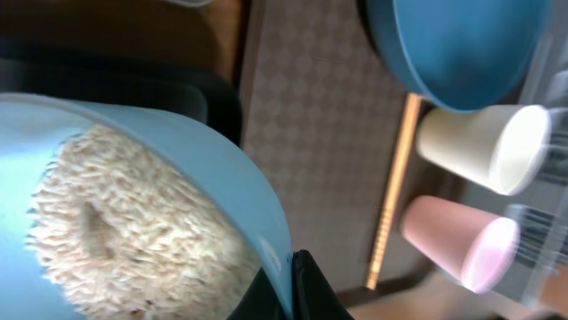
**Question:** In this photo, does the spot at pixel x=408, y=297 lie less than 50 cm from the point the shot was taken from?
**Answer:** yep

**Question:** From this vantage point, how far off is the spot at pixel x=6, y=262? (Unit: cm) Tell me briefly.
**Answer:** 9.8 cm from the camera.

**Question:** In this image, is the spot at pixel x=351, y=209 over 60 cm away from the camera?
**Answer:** nope

